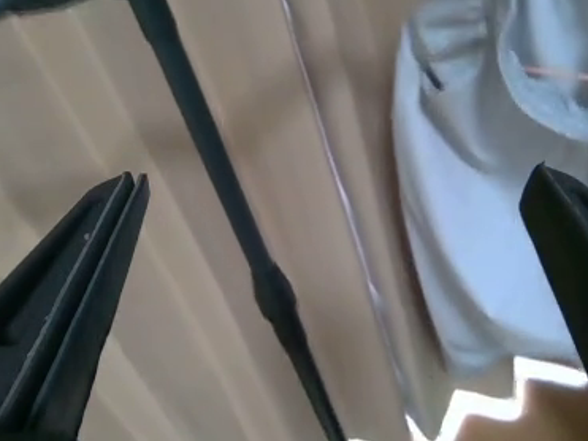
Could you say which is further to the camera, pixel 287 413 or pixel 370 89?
pixel 287 413

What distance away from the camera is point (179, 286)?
0.68m

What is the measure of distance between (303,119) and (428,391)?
0.59m

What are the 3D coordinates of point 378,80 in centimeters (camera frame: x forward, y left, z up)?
(56.6, -9.2, 15.5)

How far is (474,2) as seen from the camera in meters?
0.37

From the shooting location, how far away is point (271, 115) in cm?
57.6

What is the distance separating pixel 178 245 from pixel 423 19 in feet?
1.28

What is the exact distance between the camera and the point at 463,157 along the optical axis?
0.46 metres

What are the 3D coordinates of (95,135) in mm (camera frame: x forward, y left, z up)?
(545, 210, 90)

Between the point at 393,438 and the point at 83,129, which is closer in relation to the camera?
the point at 83,129

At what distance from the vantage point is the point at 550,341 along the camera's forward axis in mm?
496

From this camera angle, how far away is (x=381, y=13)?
53.7 centimetres

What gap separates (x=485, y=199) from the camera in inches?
18.33

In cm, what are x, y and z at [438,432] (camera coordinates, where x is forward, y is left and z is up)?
(101.7, -28.2, -41.4)

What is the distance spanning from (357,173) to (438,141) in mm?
172

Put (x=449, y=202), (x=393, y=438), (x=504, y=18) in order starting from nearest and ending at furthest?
(x=504, y=18), (x=449, y=202), (x=393, y=438)

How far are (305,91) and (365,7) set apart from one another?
105 millimetres

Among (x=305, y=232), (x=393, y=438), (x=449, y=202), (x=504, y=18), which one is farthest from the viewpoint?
(x=393, y=438)

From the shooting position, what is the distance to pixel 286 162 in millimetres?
615

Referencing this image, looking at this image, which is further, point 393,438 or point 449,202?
point 393,438

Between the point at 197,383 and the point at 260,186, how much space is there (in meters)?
0.36

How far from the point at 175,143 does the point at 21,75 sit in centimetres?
16.4

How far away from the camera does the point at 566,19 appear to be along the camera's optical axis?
35.0 cm
